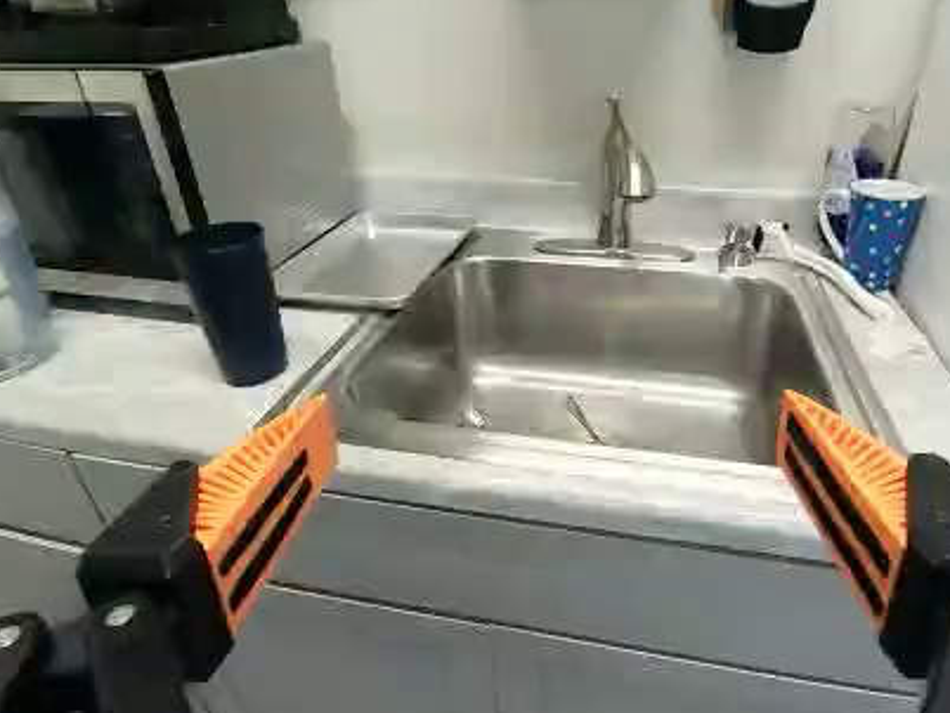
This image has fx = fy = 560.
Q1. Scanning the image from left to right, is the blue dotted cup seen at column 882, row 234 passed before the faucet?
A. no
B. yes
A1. A. no

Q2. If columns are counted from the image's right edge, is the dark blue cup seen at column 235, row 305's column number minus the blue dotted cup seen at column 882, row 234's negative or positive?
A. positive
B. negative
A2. A. positive

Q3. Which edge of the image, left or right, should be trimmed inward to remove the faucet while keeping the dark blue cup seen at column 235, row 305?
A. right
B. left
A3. A. right

